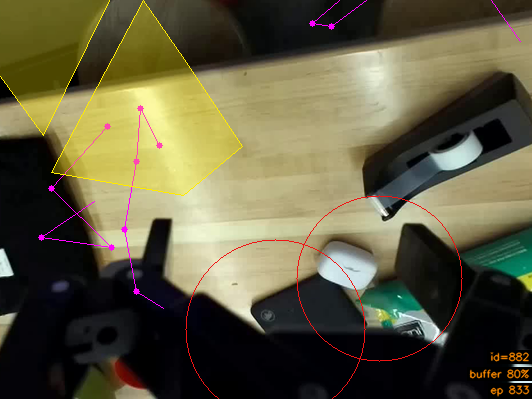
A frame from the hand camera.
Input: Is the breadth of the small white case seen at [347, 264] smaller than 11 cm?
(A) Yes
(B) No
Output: A
